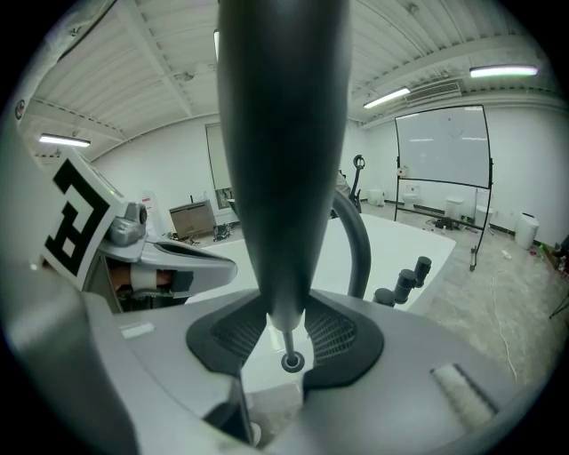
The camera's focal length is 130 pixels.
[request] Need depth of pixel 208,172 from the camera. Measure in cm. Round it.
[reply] About 262 cm
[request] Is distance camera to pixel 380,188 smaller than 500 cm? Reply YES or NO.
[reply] YES
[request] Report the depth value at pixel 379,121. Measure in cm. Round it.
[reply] About 266 cm
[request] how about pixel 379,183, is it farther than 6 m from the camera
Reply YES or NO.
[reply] NO
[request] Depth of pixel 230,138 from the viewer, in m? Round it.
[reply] About 0.04 m
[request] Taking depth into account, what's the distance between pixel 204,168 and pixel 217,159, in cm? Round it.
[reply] About 36 cm
